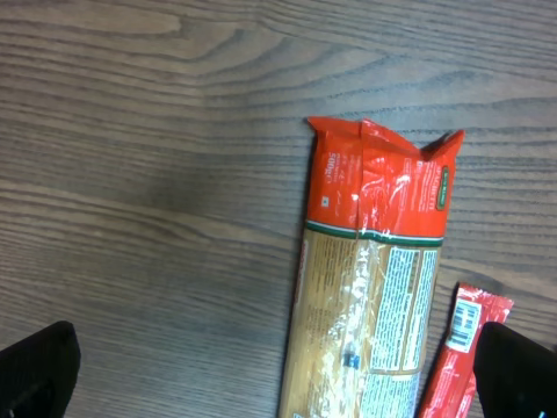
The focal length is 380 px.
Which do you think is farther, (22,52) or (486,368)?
(22,52)

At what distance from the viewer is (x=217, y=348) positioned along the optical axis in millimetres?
260

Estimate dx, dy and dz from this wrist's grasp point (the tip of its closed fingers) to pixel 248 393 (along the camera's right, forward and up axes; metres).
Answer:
(-0.018, 0.168, -0.095)

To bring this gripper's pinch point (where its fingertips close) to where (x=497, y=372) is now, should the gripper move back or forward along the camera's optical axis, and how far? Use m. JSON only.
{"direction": "back", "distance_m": 0.017}

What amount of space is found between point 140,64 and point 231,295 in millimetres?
162

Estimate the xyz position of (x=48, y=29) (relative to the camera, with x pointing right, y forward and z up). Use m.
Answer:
(-0.147, 0.237, 0.115)

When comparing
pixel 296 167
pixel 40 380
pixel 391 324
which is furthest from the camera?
pixel 296 167

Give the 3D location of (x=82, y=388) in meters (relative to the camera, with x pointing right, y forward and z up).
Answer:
(-0.141, 0.266, -0.129)

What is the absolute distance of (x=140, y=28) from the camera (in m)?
0.24

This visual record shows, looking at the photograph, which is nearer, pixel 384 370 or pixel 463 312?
pixel 384 370

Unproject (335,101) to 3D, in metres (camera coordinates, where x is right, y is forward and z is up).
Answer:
(0.036, 0.239, 0.068)

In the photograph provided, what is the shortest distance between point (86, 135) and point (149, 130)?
0.04 meters

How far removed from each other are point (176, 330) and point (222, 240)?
2.81 inches

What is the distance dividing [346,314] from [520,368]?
0.497ft

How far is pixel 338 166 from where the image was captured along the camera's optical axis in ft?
0.70

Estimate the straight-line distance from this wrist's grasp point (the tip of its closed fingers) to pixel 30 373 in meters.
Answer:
0.05

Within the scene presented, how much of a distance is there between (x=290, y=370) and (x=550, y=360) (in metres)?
0.19

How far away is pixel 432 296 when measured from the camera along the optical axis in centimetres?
22.8

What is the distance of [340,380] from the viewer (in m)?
0.23

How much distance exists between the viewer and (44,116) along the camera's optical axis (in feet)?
0.80

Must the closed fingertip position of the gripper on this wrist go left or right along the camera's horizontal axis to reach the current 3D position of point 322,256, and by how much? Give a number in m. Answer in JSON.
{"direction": "right", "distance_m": 0.028}

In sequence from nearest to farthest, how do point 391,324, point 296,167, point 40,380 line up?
1. point 40,380
2. point 391,324
3. point 296,167

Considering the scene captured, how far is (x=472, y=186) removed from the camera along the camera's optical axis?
24.4cm

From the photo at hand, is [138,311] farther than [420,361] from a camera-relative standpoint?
Yes

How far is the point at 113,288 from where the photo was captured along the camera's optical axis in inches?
10.10

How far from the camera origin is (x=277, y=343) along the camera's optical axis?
25.9 cm

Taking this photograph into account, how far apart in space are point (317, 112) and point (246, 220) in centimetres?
8.3
